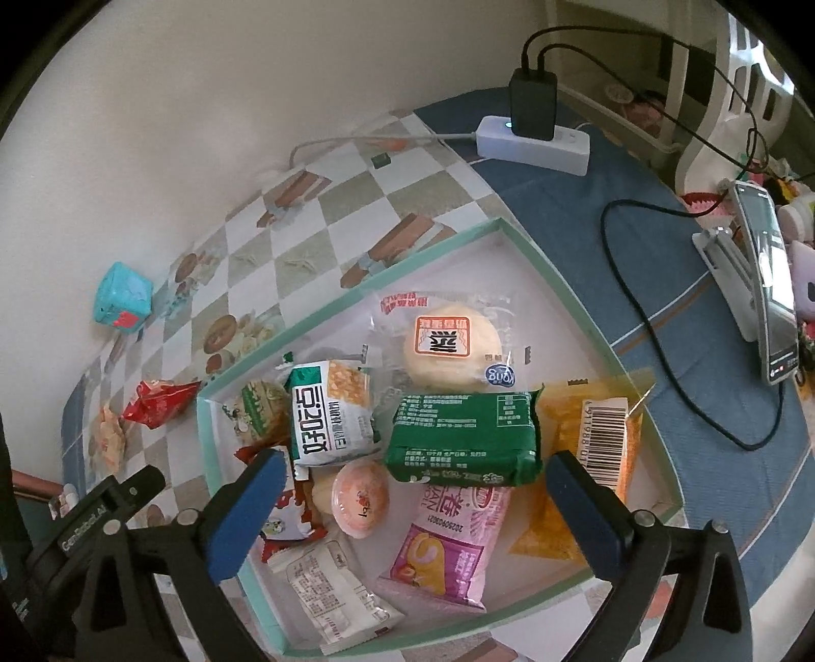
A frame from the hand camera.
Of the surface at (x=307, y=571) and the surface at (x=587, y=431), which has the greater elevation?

the surface at (x=587, y=431)

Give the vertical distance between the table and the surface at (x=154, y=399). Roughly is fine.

~6cm

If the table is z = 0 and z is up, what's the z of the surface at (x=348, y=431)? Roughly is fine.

~3cm

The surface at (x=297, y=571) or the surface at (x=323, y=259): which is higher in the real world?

the surface at (x=297, y=571)

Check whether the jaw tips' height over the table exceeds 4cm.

yep

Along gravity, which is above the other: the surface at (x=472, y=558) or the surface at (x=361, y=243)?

the surface at (x=472, y=558)

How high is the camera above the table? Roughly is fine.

~20cm

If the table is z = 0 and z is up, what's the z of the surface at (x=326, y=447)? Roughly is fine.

~4cm

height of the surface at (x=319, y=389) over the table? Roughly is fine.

~4cm

